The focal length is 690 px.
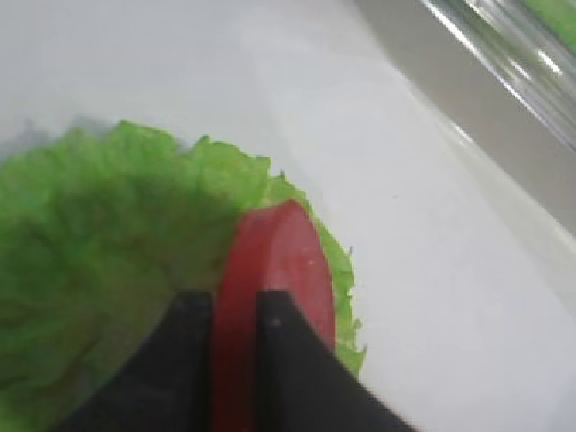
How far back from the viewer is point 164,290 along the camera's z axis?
0.564 ft

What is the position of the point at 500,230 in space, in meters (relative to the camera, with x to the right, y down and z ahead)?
(0.071, 0.005, 0.237)

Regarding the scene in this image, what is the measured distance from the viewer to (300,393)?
84 mm

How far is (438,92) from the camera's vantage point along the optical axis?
0.733 ft

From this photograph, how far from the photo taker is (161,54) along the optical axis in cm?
19.4

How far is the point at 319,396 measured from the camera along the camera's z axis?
0.083 m

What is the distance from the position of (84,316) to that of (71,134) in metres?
0.046

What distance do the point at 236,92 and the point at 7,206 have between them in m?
0.074

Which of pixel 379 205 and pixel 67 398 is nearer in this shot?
pixel 67 398

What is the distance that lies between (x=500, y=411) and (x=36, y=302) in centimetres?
15.8

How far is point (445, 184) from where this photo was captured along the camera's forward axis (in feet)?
0.754

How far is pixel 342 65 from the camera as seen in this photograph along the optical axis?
21.4 centimetres

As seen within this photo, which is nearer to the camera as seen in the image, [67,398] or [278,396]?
[278,396]

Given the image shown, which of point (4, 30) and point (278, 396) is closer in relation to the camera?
point (278, 396)

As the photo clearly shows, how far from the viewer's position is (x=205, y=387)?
0.101 meters

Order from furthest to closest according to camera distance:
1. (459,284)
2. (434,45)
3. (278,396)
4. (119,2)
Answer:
1. (459,284)
2. (434,45)
3. (119,2)
4. (278,396)

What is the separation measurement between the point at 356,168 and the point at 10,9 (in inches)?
4.35

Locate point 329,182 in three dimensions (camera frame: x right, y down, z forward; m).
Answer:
(0.013, -0.010, 0.215)

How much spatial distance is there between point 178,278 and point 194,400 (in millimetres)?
89

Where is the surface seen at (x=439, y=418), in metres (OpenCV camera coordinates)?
(0.049, 0.066, 0.232)

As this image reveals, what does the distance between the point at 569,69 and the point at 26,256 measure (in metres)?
0.153

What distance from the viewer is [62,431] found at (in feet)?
0.237

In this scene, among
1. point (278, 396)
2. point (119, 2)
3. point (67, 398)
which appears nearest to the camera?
point (278, 396)
